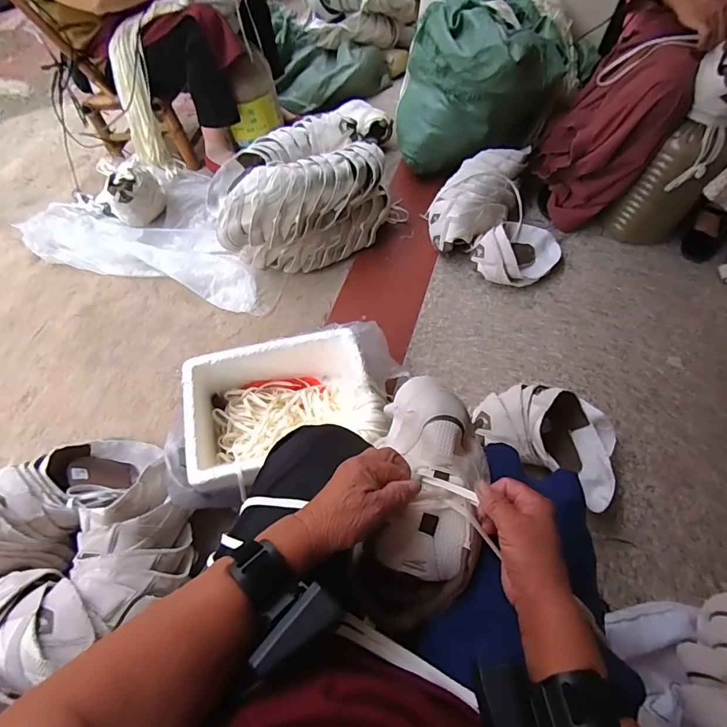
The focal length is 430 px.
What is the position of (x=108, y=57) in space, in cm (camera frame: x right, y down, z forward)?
(-71.9, -86.5, 122.3)

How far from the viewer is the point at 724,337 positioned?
3.574 ft

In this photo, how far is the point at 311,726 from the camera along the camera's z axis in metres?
0.272

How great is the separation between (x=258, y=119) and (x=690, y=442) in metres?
1.470

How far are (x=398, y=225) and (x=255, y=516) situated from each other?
996 millimetres

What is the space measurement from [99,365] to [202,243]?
432mm

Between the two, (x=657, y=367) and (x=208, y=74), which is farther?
(x=208, y=74)

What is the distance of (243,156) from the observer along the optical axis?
1.129 m

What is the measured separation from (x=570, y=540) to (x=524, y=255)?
86.7 cm

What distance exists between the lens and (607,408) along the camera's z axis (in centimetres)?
97.7

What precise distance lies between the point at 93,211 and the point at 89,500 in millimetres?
1049

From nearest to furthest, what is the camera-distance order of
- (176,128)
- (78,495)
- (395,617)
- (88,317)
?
1. (395,617)
2. (78,495)
3. (88,317)
4. (176,128)

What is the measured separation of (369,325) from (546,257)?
59.3cm

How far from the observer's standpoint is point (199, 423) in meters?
0.789

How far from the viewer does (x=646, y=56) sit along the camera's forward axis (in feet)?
3.285

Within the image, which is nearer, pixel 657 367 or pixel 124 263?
pixel 657 367

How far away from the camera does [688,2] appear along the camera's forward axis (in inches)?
36.48

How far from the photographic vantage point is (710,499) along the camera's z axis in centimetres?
87.8

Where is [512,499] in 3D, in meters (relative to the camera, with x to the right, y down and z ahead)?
(0.137, 0.125, 0.399)

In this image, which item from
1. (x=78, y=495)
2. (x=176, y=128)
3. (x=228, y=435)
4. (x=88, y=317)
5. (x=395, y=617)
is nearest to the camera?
(x=395, y=617)

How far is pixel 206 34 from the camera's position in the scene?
3.734 ft

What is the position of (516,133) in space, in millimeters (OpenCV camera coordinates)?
(486, -730, 1374)

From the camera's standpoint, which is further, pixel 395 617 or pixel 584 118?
pixel 584 118
